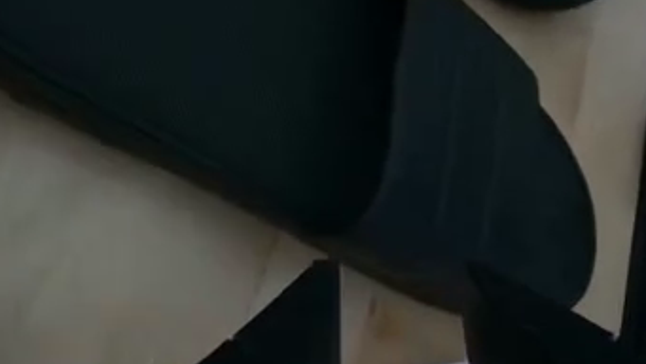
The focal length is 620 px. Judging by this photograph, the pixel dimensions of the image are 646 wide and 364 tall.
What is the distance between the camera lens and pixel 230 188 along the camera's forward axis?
20.0 cm

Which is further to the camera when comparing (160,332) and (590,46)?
(590,46)

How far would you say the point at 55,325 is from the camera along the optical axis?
191mm

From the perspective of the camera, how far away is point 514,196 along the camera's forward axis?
8.49 inches

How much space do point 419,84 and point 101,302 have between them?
122 millimetres

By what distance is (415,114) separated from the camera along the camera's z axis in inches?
7.24

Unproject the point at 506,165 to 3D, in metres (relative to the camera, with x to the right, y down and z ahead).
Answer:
(0.065, -0.006, 0.214)

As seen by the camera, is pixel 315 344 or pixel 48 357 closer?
pixel 315 344

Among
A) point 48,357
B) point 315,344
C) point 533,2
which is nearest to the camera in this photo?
point 315,344

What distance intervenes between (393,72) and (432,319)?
119 millimetres

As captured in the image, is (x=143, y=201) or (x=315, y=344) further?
(x=143, y=201)

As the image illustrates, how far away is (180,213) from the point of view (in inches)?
8.49

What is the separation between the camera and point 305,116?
20.8 centimetres

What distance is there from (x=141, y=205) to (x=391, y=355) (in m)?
0.11

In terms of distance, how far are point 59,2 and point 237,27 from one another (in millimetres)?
54

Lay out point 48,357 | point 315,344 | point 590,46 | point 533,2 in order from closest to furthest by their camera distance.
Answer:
point 315,344, point 48,357, point 533,2, point 590,46

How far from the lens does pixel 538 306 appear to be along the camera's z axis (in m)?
0.09

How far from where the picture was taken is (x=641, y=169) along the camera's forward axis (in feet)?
1.14

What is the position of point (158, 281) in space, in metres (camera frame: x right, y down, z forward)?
(-0.055, 0.033, 0.208)

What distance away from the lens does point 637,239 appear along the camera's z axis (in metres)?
0.33

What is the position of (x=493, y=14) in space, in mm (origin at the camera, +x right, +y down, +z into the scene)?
(87, -85, 308)

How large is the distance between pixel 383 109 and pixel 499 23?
0.517 feet

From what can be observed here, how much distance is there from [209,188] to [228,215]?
22 millimetres
